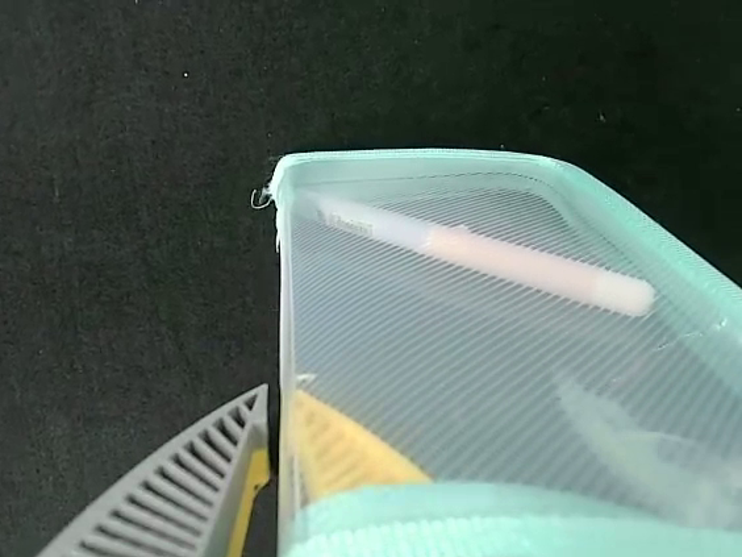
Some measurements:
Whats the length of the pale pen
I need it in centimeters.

10.8

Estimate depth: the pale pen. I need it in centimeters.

19.2

